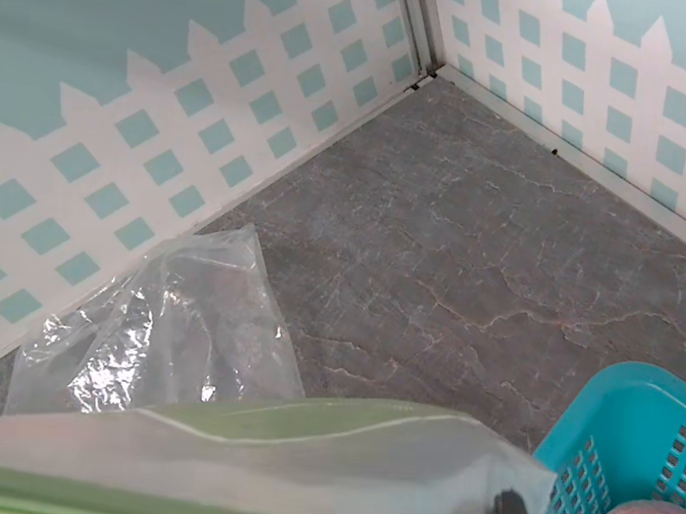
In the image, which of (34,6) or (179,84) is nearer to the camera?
(34,6)

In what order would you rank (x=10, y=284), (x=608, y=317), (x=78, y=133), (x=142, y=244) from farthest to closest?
(x=142, y=244)
(x=10, y=284)
(x=78, y=133)
(x=608, y=317)

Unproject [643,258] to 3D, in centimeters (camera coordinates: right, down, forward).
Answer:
(25.8, 0.1, 45.6)

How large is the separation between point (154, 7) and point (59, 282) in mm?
285

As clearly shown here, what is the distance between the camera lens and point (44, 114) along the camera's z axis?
586 mm

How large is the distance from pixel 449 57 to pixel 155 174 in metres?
0.36

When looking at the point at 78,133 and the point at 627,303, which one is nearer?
the point at 627,303

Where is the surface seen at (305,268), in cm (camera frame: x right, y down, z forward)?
(-2.9, 0.8, 57.1)

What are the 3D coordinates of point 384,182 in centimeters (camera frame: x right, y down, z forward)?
(4.7, -7.3, 60.5)

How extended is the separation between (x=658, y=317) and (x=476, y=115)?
0.30m

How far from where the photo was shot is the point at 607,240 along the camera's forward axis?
0.48 m

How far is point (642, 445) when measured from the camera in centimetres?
32.2

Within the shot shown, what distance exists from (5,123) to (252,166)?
0.23 meters

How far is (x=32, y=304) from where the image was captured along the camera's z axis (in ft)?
2.25

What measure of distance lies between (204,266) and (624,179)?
0.40 m

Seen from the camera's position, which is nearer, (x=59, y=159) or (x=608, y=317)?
(x=608, y=317)

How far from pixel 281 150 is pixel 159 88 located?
15.5 centimetres

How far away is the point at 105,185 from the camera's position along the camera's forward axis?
0.65 metres

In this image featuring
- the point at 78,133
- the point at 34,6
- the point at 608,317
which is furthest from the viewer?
the point at 78,133

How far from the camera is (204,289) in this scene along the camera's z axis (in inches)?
21.09

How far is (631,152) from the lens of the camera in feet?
1.67

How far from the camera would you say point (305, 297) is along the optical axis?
550 mm

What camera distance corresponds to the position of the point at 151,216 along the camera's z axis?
69.6 cm
